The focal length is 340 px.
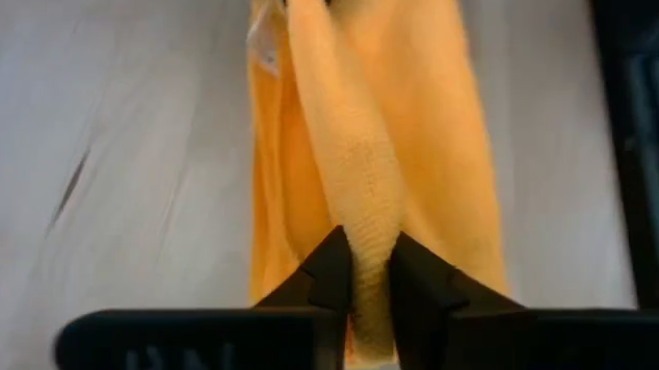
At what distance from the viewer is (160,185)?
0.456 feet

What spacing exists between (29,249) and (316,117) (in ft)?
0.407

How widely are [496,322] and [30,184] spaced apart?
0.571 feet

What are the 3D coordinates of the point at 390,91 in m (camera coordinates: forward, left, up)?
(0.126, -0.023, 0.035)

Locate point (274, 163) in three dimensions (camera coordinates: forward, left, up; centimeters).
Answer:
(13.1, 2.1, 0.8)

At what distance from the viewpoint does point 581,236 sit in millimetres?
138

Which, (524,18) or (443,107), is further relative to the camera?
(524,18)

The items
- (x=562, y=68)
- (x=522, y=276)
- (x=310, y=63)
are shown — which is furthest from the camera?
(x=562, y=68)

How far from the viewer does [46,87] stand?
0.152 meters

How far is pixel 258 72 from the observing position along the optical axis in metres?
0.141

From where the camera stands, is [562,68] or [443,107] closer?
[443,107]

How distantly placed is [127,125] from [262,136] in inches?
2.42

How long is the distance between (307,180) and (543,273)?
0.101 metres

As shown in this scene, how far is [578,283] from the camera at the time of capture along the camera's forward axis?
5.18 inches

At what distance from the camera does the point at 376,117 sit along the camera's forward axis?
10.6cm

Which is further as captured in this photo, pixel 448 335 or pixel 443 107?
pixel 443 107

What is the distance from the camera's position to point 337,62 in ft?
0.365

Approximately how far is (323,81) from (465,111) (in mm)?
53

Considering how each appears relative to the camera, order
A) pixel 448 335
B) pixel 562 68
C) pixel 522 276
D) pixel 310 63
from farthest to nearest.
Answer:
pixel 562 68
pixel 522 276
pixel 310 63
pixel 448 335

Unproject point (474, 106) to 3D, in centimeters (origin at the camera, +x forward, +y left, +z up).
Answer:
(12.4, -5.4, 2.9)

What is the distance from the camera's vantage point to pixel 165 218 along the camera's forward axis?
5.31 inches

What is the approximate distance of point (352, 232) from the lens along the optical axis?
90 mm

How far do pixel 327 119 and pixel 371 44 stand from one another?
48mm
